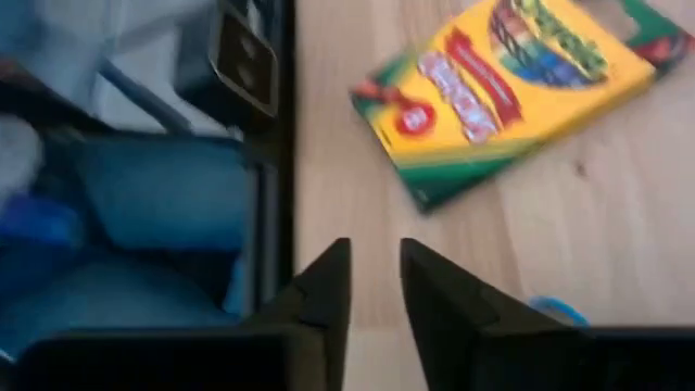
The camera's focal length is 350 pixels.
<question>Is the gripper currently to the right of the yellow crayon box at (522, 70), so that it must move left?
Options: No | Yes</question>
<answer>No</answer>
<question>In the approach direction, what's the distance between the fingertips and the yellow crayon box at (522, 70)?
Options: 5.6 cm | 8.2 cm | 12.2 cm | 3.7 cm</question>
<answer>5.6 cm</answer>
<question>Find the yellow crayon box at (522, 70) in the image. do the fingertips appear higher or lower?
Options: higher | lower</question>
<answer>lower</answer>
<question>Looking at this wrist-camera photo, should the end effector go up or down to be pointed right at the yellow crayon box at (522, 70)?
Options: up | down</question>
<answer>up</answer>
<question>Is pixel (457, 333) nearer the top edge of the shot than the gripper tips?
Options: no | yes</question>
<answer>no</answer>
